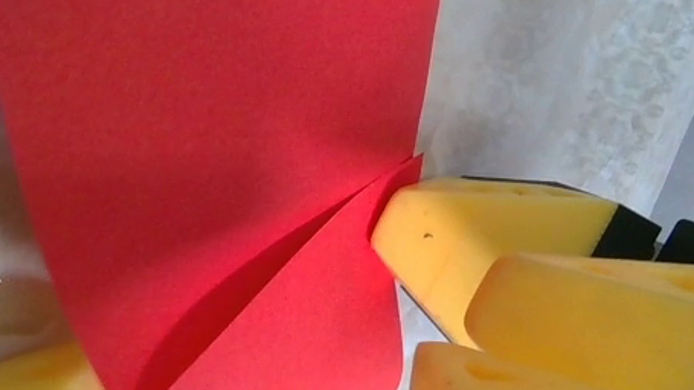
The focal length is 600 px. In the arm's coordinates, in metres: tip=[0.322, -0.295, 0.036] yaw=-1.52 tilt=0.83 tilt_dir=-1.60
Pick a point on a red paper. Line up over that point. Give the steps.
Red paper: at (211, 84)
Going straight down, the gripper lands at: (193, 314)
Error right in the image: about 0.008 m
Error up in the image: about 0.040 m
Image right, in the arm's axes = (cos(yaw), sin(yaw)) = (cos(-1.52), sin(-1.52)) = (0.051, -0.999)
Image up, in the arm's axes = (-sin(yaw), cos(yaw)) = (0.999, 0.051)
Move = error right * image right + error up * image up = 0.008 * (0.051, -0.999) + 0.040 * (0.999, 0.051) = (0.040, -0.006) m
New position = tip + move = (0.322, -0.295) + (0.040, -0.006) = (0.362, -0.301) m
Length of the move = sqrt(0.040^2 + (-0.006)^2) = 0.040 m
Already lined up (within 0.02 m)? 0.040 >= 0.02, so no
